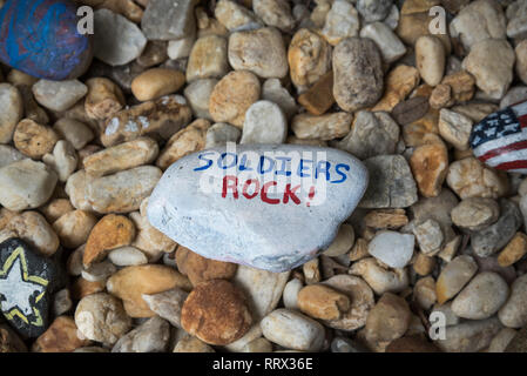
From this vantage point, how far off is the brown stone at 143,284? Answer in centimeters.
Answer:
About 36.2 centimeters
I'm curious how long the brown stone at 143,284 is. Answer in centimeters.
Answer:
About 3.9 centimeters
